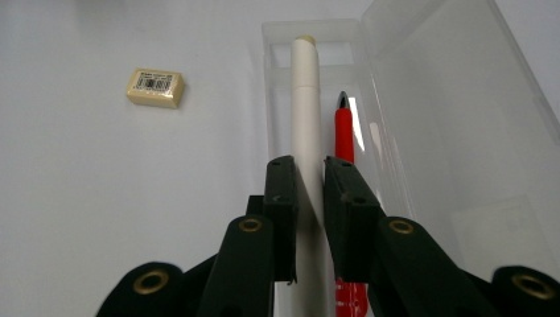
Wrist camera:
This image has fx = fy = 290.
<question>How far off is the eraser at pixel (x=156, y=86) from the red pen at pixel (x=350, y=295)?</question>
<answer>171 millimeters</answer>
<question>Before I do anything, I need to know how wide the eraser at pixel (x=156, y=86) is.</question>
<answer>23 millimeters</answer>
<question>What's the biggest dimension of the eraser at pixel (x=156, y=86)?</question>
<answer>35 millimeters</answer>
